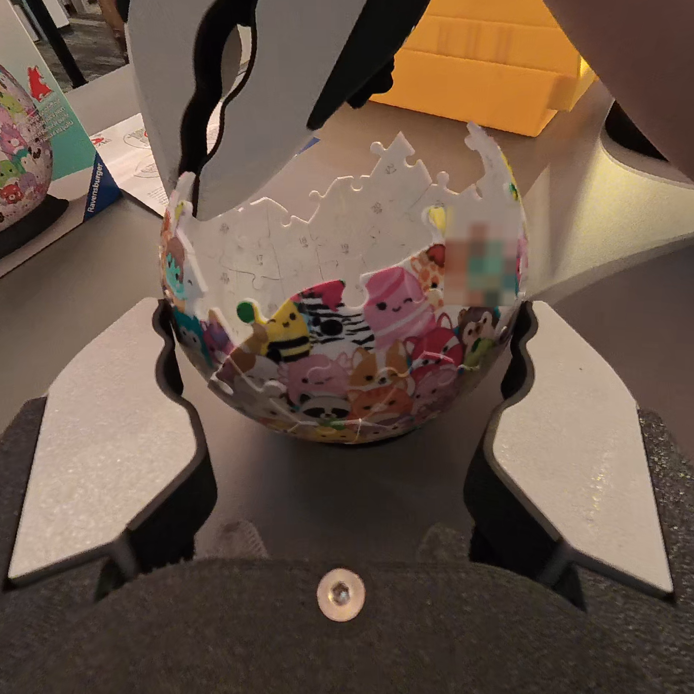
| the spot at (331,412) depth from viewpoint | 104 mm |
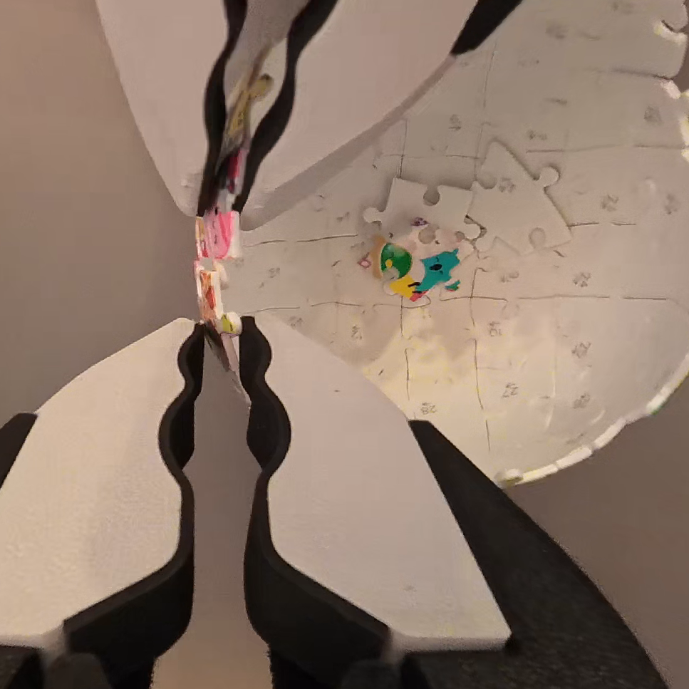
| the spot at (38,582) depth from viewpoint | 61 mm |
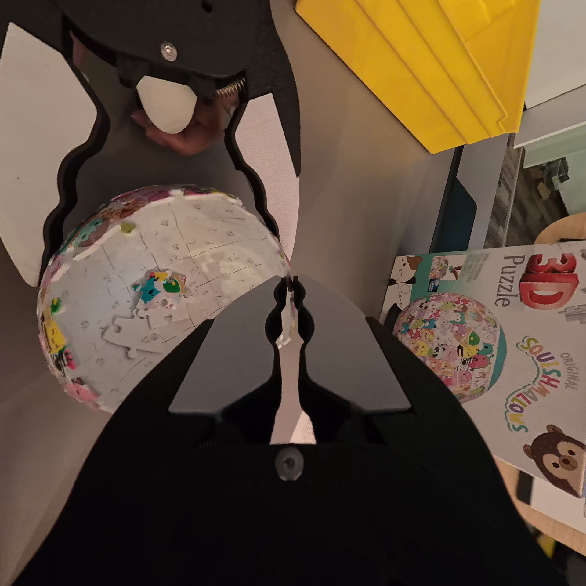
| the spot at (552,157) depth from viewpoint | 2437 mm |
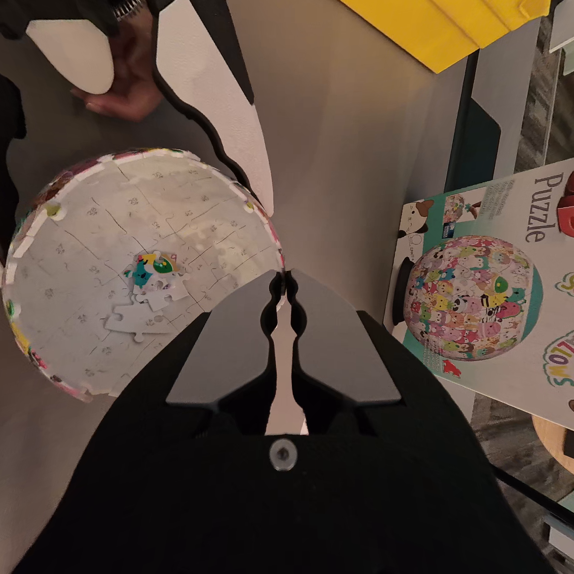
| the spot at (21,392) depth from viewpoint | 159 mm |
